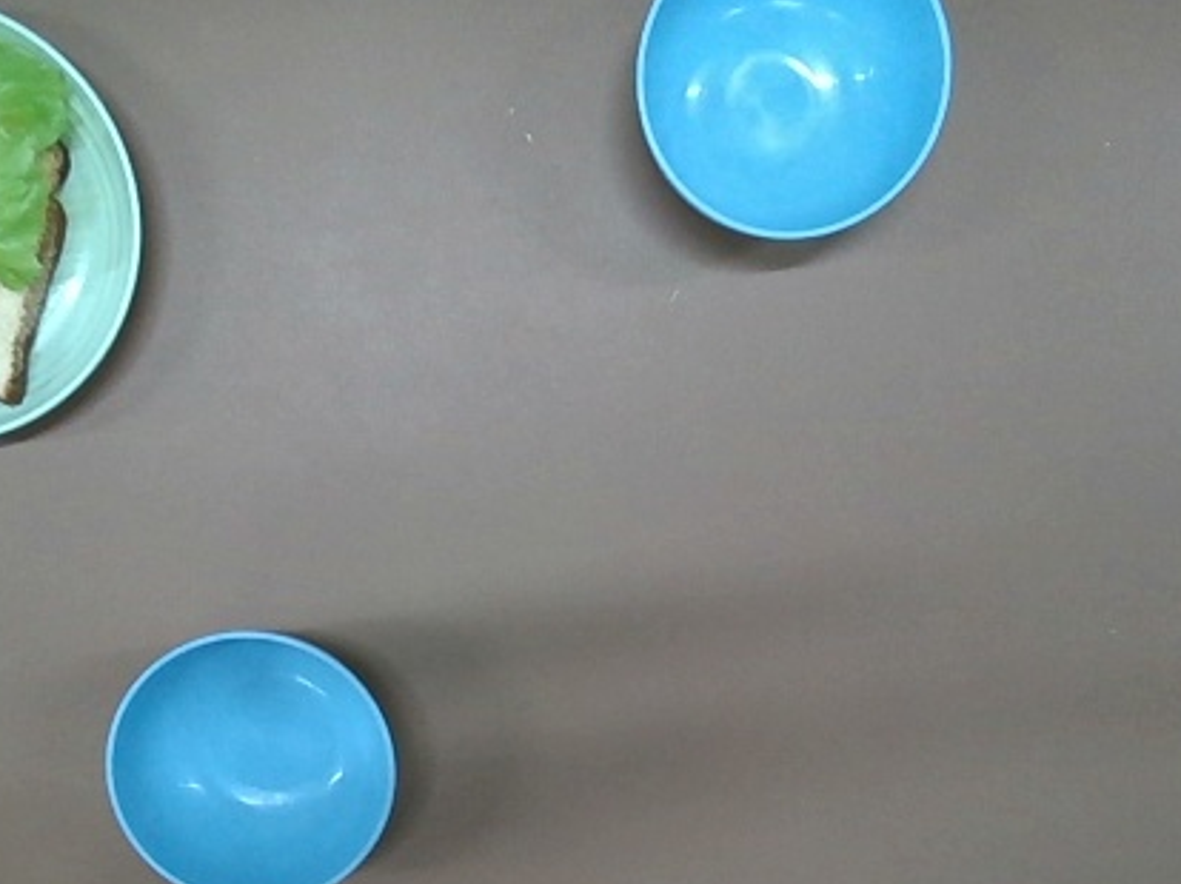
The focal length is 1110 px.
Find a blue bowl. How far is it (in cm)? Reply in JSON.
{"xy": [797, 49], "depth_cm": 50.2}
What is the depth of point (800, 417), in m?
0.54
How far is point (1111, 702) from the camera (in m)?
0.56
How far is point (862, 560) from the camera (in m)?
0.55
